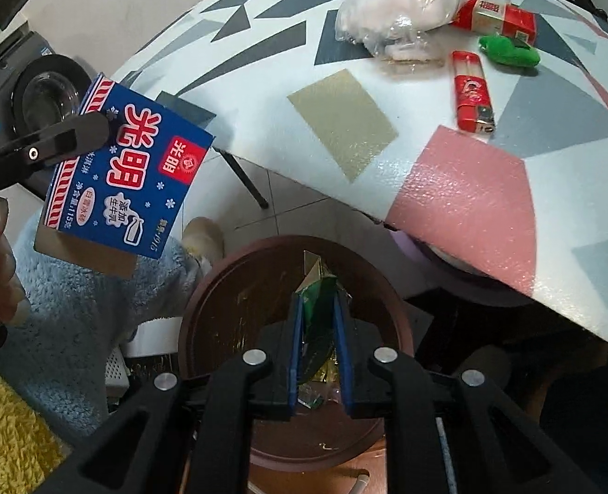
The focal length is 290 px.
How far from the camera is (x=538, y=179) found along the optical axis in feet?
0.366

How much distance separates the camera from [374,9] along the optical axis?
0.139 metres

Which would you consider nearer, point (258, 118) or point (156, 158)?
point (156, 158)

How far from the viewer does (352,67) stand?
0.588 ft

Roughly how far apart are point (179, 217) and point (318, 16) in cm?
74.8

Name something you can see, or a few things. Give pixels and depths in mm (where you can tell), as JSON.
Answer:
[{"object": "fluffy blue sleeve", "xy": [80, 305], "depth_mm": 250}, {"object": "green scrap", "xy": [508, 50], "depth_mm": 129}, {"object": "patterned table", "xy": [469, 208], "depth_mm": 122}, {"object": "bin", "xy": [219, 286], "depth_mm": 331}, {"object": "clear plastic bag", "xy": [402, 6]}, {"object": "red lighter", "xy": [471, 92], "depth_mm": 132}]

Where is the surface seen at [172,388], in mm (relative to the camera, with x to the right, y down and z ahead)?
(-36, 38, 65)

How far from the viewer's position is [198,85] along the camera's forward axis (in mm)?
228

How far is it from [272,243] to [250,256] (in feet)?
0.100

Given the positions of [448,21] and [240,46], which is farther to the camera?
[240,46]

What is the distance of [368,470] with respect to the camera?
1.530ft

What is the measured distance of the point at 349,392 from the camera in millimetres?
69

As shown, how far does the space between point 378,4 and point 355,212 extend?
557 mm

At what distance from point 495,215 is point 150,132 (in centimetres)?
17.6

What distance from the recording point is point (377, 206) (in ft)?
0.466

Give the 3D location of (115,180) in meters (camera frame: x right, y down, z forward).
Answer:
(-0.095, -0.032, 0.118)

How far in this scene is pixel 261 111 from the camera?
18.5cm

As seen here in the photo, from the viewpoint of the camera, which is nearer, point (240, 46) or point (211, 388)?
point (211, 388)
